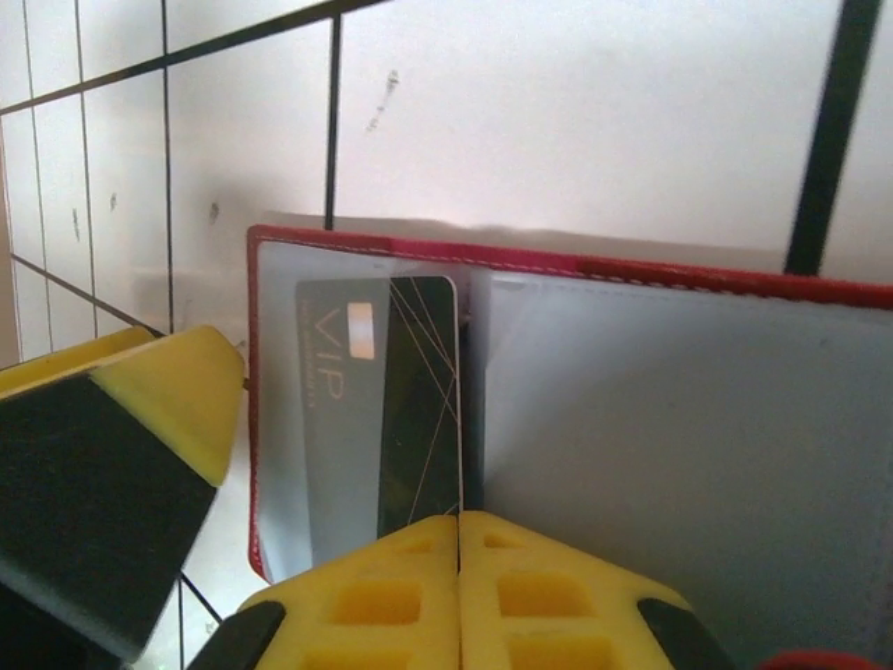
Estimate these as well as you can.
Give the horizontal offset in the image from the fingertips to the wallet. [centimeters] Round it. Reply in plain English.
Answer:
For the wallet: 3 cm right.
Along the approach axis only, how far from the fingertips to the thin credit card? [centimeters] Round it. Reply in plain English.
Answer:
Roughly 4 cm.
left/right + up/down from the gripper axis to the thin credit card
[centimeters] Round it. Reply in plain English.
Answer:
2 cm left and 2 cm up, then it's aligned.
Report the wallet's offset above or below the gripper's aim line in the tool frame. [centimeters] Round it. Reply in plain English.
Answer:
Roughly 3 cm up.
